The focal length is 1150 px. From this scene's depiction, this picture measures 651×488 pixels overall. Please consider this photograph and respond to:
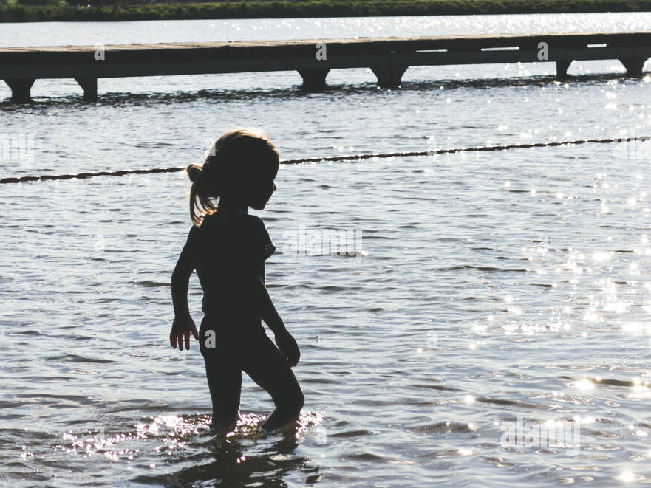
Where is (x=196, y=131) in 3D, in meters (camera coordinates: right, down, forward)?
(-2.70, -2.34, 23.96)

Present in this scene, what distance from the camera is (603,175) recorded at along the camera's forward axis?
1627 centimetres

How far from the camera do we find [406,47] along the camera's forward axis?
121 ft

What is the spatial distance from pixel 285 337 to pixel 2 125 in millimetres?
21009

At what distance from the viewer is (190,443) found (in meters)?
5.57

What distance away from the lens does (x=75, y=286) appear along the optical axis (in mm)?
9339

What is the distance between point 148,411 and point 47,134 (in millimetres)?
17689

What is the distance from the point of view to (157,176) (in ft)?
56.2

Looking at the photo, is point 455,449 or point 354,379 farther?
point 354,379

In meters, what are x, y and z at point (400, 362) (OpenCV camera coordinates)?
(0.46, 0.73, 6.98)

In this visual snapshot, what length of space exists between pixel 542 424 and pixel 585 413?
0.30 m

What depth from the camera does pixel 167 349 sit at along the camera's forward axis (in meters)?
7.41

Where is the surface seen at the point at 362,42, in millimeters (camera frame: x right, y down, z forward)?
(1203, -6567, 37561)

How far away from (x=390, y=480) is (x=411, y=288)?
4.18 m

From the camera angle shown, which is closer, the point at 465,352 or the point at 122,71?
the point at 465,352

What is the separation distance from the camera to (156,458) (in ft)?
17.7

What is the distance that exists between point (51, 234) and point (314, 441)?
696 cm

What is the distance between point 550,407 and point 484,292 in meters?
2.95

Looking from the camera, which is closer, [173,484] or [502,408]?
[173,484]

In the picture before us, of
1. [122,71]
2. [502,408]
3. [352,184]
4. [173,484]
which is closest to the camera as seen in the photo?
[173,484]

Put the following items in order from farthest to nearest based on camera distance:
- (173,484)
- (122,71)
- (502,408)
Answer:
(122,71) > (502,408) > (173,484)

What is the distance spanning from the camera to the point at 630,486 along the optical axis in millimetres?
4967

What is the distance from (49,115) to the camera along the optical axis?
2726 centimetres
